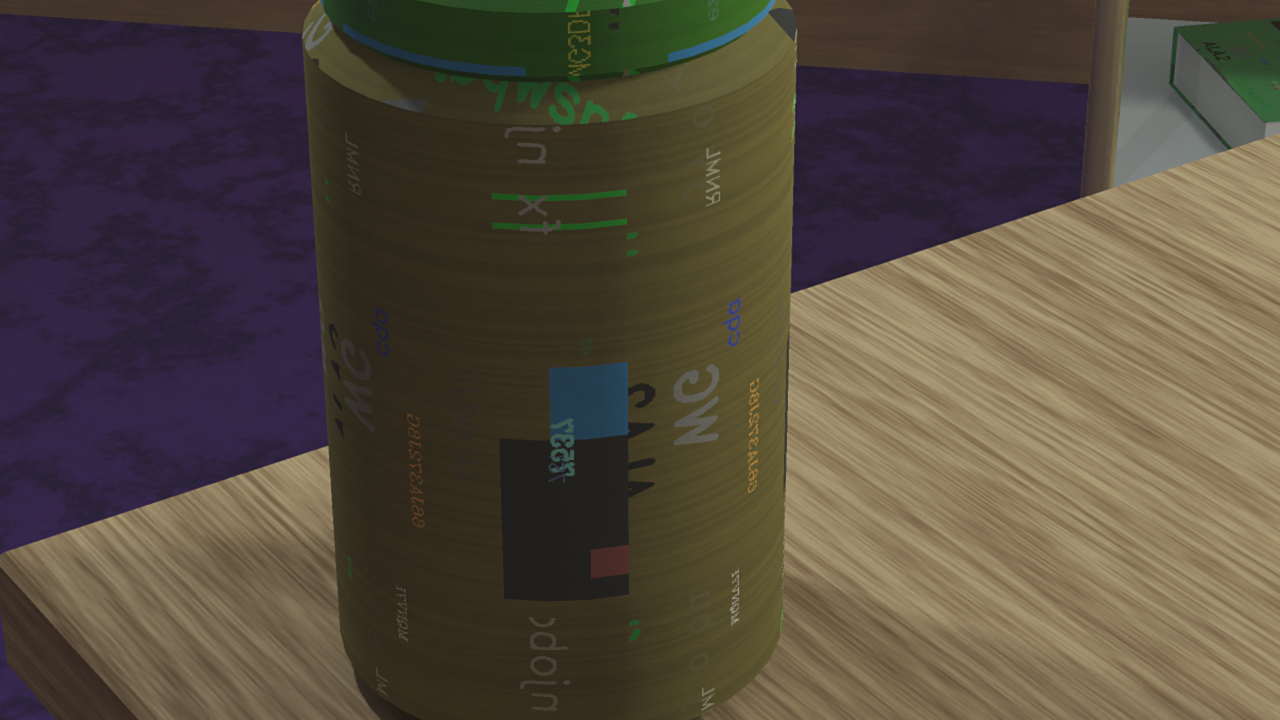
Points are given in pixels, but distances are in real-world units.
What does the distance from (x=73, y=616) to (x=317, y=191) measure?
120 millimetres

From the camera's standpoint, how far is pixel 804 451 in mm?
632

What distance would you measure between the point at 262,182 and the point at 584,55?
7.902ft

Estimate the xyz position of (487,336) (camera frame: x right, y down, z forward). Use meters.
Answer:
(-0.026, -0.004, 0.489)

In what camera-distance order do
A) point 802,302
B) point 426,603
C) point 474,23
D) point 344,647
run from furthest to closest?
1. point 802,302
2. point 344,647
3. point 426,603
4. point 474,23

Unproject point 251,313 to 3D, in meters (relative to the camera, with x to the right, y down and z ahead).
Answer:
(-0.348, -0.042, 2.606)

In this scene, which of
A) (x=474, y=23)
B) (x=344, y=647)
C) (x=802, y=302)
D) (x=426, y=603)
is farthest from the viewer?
(x=802, y=302)

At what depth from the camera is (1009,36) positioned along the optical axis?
3039mm

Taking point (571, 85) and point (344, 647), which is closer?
point (571, 85)

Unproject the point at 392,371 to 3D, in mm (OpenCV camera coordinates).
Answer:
(-43, 2, 502)

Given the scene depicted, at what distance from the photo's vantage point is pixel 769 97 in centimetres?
49.1

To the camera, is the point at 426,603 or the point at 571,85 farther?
the point at 426,603

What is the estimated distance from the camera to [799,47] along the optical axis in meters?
3.086

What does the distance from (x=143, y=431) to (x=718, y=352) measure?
1.969 meters

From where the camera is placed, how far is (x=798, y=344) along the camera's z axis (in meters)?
0.674

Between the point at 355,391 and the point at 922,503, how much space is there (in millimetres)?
150

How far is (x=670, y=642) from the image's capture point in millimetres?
524

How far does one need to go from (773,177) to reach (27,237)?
2.322m

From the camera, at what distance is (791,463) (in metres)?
0.627

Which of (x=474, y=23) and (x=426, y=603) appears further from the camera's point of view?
(x=426, y=603)

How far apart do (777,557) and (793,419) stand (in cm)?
10.1

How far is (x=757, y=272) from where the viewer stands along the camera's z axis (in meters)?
0.504

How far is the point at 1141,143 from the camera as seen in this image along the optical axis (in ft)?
5.286
